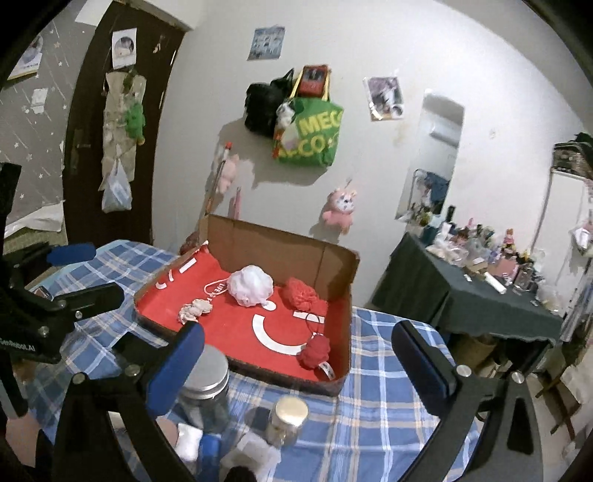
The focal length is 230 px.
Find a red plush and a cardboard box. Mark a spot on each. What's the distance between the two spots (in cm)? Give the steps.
Red plush: at (299, 295), depth ≈ 46.0 cm
Cardboard box: at (328, 266), depth ≈ 49.4 cm
Offset across the image ≈ 8.5 cm
Depth offset = 49.4 - 46.0 = 3.4 cm
Total distance = √(offset across the image² + depth offset²) = √(8.5² + 3.4²) = 9.2 cm
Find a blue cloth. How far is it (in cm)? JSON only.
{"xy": [365, 434], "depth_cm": 23.8}
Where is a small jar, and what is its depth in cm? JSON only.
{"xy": [202, 395], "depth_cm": 15.8}
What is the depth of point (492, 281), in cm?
79.3
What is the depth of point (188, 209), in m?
1.477
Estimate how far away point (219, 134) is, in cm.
123.8
